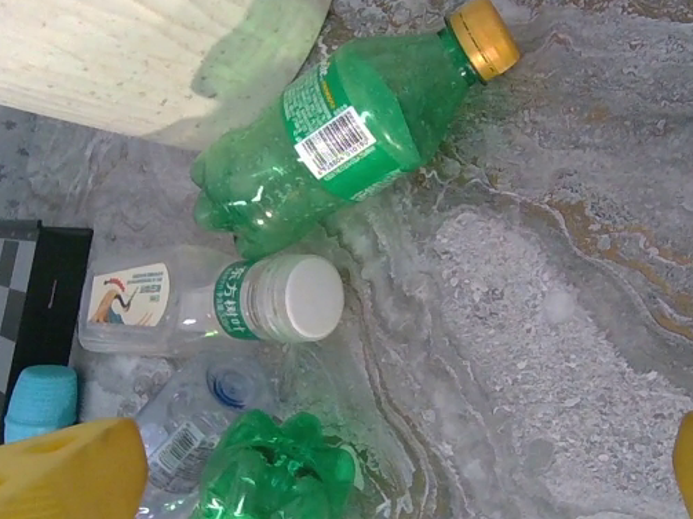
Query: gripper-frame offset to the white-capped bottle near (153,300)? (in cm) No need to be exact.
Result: 13 centimeters to the left, 7 centimeters down and 16 centimeters forward
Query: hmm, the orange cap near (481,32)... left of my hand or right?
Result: right
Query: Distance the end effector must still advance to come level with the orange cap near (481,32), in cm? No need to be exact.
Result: 15 centimeters
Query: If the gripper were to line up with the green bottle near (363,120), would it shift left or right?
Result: left
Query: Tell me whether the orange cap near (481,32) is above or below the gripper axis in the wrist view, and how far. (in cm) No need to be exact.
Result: 6 centimeters up
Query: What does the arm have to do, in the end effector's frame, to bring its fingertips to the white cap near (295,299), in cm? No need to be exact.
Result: 5 centimeters to the left, 5 centimeters down and 13 centimeters forward
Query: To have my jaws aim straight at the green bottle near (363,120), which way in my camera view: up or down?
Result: up
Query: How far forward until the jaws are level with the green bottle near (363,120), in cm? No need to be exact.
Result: 14 centimeters
